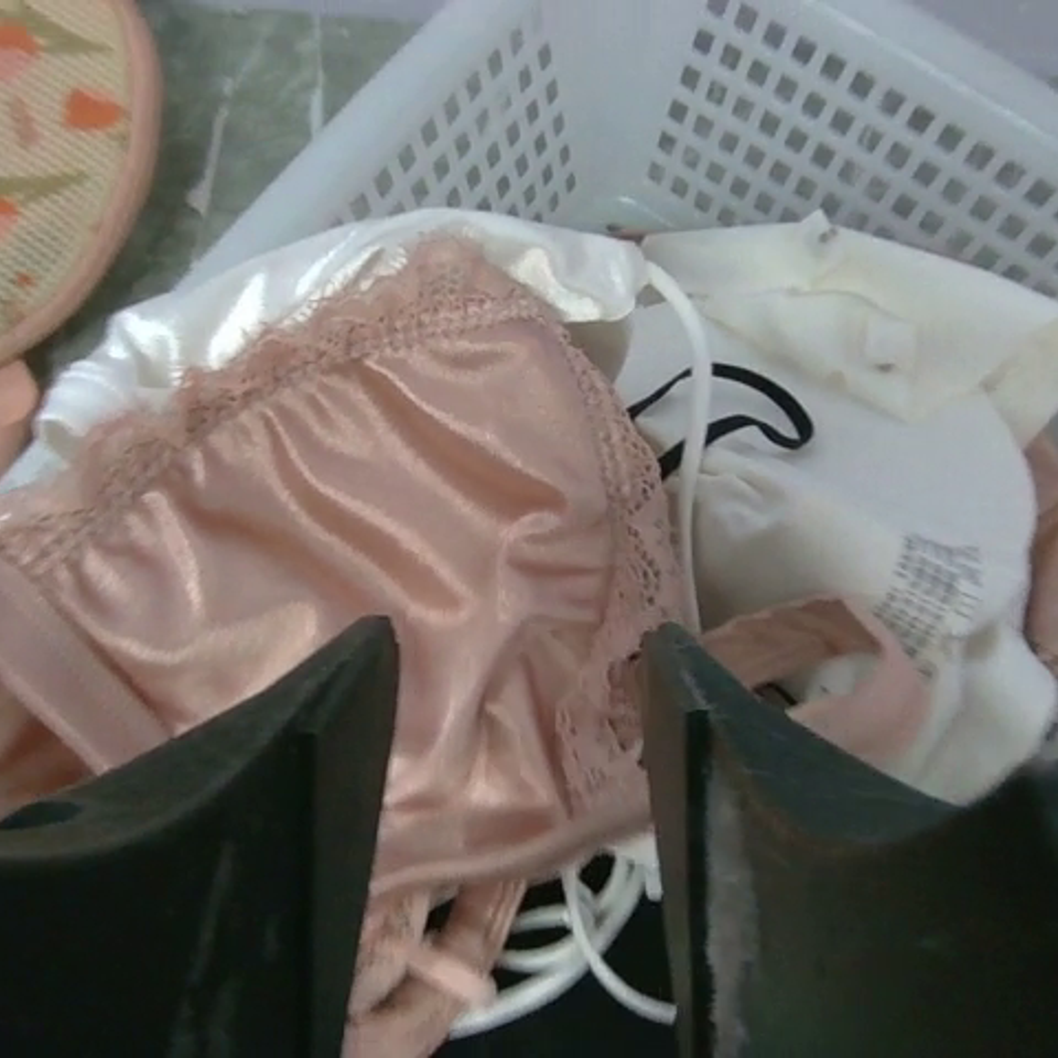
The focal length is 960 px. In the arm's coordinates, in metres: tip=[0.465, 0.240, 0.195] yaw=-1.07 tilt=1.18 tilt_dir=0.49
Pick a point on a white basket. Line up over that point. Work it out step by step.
White basket: pixel (567, 111)
Where the gripper would land: (524, 700)
Error right in the picture ≈ 0.011 m
Error up in the picture ≈ 0.205 m
Picture right, in the arm's axes = (cos(yaw), sin(yaw)) = (cos(-1.07), sin(-1.07)) = (0.480, -0.877)
Picture up, in the arm's axes = (-sin(yaw), cos(yaw)) = (0.877, 0.480)
Move = error right × picture right + error up × picture up = 0.011 × (0.480, -0.877) + 0.205 × (0.877, 0.480) = (0.185, 0.089) m
New position = tip + move = (0.465, 0.240) + (0.185, 0.089) = (0.650, 0.329) m
Distance to move = √(0.185² + 0.089²) = 0.205 m
Lined up before the move (within 0.02 m)? 0.205 ≥ 0.02, so no
